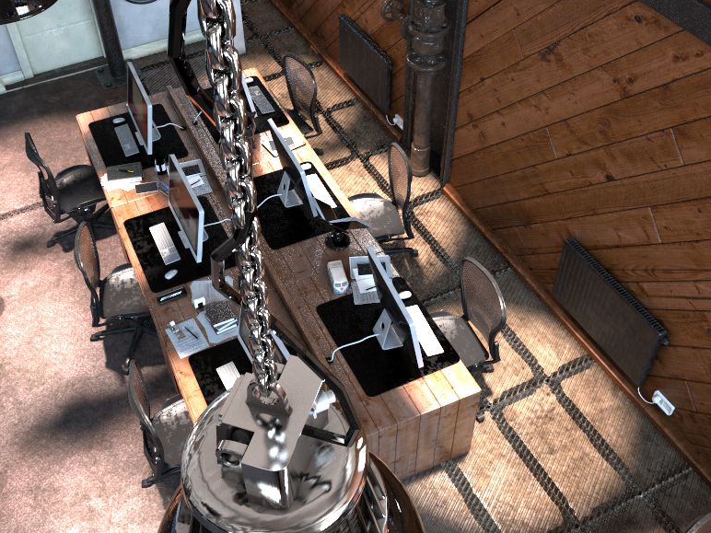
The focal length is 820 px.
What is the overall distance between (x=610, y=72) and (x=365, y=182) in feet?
9.95

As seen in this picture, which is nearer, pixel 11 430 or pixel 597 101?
pixel 597 101

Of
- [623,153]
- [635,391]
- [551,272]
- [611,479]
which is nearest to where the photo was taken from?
[623,153]

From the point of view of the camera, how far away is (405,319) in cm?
492

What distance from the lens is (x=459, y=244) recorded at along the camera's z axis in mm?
7179

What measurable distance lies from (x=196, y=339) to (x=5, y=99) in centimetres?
479

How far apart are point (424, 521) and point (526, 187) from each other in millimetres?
2672

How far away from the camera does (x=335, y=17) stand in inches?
340

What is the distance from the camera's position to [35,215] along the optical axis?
7433mm

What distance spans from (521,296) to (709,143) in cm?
240

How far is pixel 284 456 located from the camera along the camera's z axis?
0.77 meters

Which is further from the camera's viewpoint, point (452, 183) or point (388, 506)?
point (452, 183)

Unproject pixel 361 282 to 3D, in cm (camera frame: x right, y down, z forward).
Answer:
(4, 11, 585)

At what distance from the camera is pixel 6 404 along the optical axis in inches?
236

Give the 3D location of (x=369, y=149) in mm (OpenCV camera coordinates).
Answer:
(139, -1157, 8088)

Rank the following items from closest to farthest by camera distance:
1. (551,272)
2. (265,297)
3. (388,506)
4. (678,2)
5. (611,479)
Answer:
(265,297) < (388,506) < (678,2) < (611,479) < (551,272)

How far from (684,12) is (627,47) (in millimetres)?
552

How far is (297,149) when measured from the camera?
6.92 meters

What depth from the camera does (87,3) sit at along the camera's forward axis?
8.78 m

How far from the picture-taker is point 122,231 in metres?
6.23

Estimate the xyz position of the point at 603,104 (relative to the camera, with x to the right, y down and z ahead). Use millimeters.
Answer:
(1586, -1038, 5300)

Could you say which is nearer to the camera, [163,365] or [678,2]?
[678,2]

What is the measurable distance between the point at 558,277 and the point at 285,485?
18.9 ft
